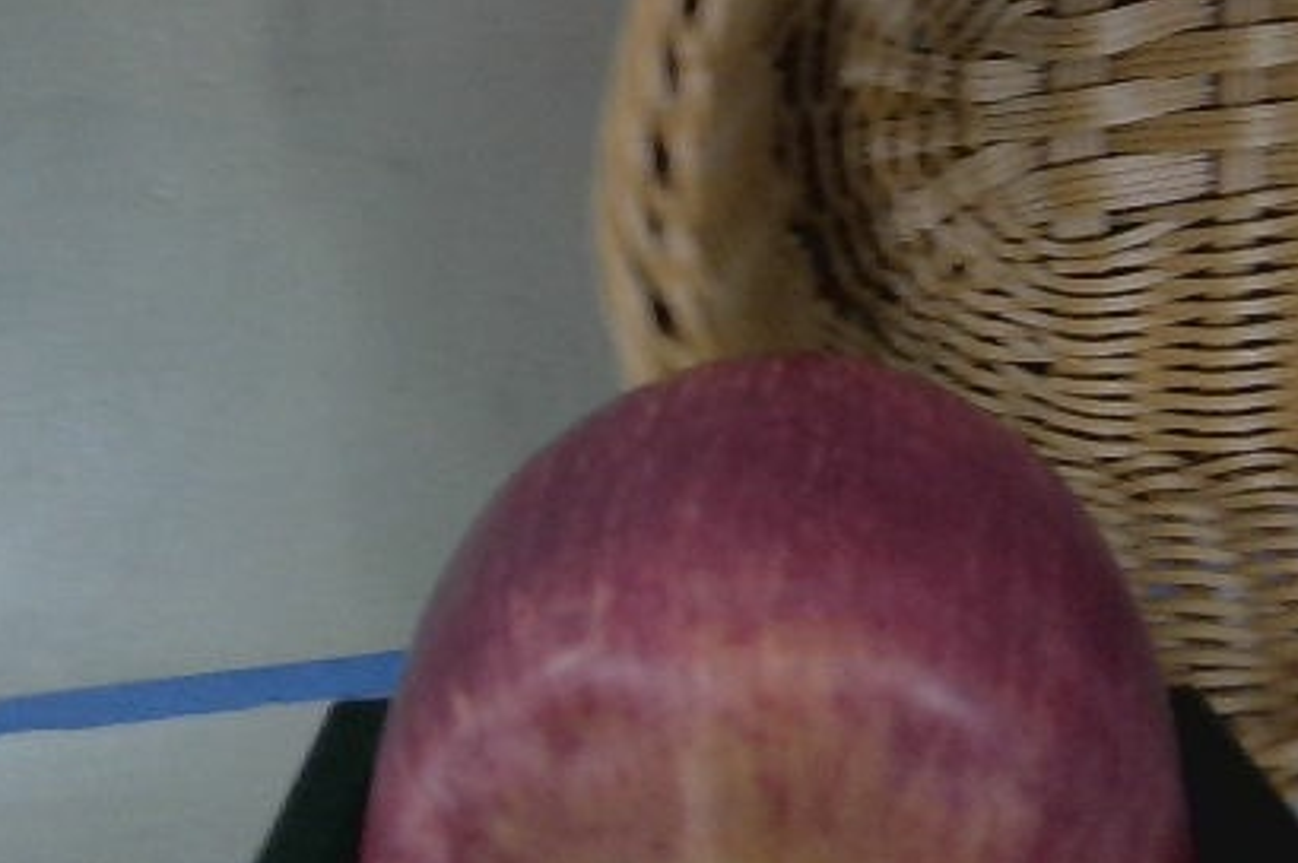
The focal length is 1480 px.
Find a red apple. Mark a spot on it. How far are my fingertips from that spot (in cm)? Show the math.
Where the fingertips would meet: pixel (756, 750), depth ≈ 16.0 cm
Red apple: pixel (785, 693), depth ≈ 12.8 cm
Forward = object depth − fingertip depth = 12.8 − 16.0 = -3.2 cm
Right of the fingertips ≈ 0.0 cm
Down from the fingertips ≈ -1.6 cm
Straight-line distance = √(forward² + right² + down²) = √((-3.2)² + 0.0² + (-1.6)²) = 3.6 cm
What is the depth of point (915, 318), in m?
0.30
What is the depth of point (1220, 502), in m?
0.31
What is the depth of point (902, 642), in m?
0.13
